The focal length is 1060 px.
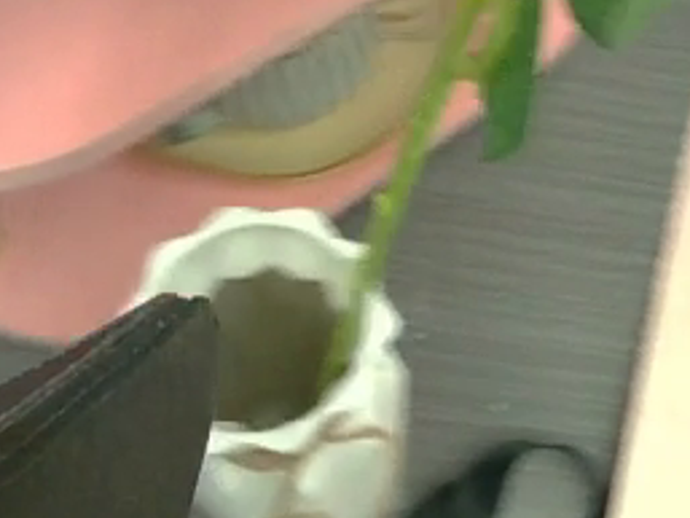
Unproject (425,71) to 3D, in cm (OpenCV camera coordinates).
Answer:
(4.2, -9.8, 55.0)

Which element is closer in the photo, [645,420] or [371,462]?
[371,462]

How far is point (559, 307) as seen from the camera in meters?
0.54

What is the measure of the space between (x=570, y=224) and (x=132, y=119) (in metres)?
0.27

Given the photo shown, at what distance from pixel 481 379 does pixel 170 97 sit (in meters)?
0.23

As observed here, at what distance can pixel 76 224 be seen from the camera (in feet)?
1.75

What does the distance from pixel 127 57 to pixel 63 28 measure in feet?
0.08

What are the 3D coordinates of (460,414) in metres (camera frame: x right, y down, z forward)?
(0.057, 0.076, 0.521)

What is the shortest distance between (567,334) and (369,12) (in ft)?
0.62

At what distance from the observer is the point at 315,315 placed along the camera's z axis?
0.32 meters

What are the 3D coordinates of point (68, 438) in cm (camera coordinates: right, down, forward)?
(-2.6, 1.7, 10.9)

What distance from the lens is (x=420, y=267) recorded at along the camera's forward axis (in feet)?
1.80

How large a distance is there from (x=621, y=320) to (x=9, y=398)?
458 millimetres

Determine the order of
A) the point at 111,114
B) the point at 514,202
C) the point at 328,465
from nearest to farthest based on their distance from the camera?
the point at 328,465
the point at 111,114
the point at 514,202

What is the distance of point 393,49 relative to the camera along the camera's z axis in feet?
1.81

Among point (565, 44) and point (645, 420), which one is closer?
point (645, 420)

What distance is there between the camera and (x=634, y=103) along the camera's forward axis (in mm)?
581

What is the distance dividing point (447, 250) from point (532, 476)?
0.12 metres

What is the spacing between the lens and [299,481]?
12.22 inches

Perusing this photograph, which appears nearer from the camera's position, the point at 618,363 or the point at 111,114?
the point at 111,114

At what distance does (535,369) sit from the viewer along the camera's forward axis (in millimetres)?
526

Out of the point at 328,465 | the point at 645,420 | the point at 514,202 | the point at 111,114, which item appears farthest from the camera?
the point at 514,202

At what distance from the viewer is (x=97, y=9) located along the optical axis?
384 mm
